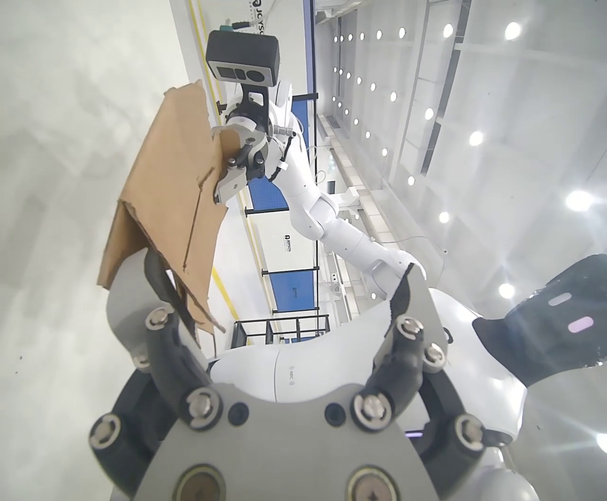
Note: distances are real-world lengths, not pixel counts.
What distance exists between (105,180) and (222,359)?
46.2cm

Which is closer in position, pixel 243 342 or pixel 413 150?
pixel 243 342

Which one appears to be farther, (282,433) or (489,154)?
(489,154)

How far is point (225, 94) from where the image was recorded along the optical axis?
8.621 ft

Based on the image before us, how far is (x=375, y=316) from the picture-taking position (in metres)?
0.480

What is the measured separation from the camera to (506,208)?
314.4 cm

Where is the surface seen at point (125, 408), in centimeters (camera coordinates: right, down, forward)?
(-4.9, 4.6, 6.4)

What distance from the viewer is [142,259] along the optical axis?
0.099m

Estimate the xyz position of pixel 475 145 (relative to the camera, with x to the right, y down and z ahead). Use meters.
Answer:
(2.944, -1.721, 3.410)

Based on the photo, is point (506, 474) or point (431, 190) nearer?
point (506, 474)

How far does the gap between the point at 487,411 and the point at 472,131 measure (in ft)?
15.059

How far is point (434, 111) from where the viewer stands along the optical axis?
404.6cm

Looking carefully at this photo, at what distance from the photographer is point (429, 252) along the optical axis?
472.0 centimetres

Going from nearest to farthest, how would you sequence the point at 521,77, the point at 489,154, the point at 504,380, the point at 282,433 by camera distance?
the point at 282,433, the point at 504,380, the point at 521,77, the point at 489,154

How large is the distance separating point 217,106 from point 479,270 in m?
4.739

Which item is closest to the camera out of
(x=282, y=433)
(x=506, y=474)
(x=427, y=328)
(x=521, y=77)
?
(x=282, y=433)

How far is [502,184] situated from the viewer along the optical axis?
3.121 m

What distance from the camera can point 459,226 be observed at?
4019mm

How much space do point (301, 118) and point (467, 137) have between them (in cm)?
288.5

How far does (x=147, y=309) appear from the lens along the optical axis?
8.5cm

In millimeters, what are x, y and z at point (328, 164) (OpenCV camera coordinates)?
(1090, -2499, 6253)

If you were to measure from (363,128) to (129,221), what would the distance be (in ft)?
24.281

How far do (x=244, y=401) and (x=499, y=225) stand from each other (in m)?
4.595
